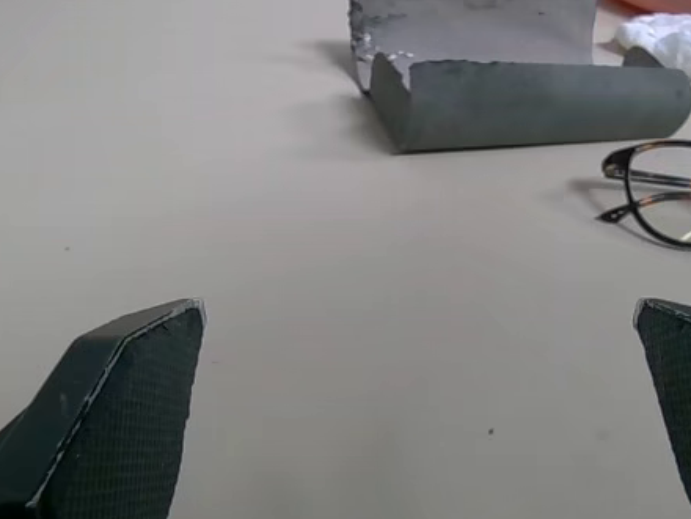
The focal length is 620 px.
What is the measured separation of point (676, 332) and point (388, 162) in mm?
196

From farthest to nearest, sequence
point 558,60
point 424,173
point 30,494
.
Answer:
1. point 558,60
2. point 424,173
3. point 30,494

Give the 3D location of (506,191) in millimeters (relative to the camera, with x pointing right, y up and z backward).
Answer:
(69, 29, -265)

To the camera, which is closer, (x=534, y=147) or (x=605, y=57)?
(x=534, y=147)

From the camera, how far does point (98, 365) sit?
7.0cm

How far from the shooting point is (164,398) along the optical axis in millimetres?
84

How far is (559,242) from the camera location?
9.42 inches

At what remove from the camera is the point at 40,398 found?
0.066 m

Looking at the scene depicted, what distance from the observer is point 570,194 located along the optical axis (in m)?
0.266

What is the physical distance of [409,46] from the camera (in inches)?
13.77

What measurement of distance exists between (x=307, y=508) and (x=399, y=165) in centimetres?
16.5

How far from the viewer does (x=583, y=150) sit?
29.6cm

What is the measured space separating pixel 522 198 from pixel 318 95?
12.1 cm

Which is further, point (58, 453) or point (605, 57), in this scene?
point (605, 57)

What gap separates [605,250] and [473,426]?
107 millimetres

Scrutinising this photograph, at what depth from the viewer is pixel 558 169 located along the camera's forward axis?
0.281 m

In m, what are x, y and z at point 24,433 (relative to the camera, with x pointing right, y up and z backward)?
(-0.032, -0.017, -0.062)

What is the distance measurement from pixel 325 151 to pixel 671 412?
209 mm

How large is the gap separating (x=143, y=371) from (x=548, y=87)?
0.251 m

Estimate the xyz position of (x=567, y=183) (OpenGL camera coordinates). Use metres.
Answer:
(0.099, 0.034, -0.272)

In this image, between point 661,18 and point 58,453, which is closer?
point 58,453

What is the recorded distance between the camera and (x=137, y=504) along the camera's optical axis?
73 millimetres

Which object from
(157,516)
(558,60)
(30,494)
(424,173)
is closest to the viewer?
(30,494)
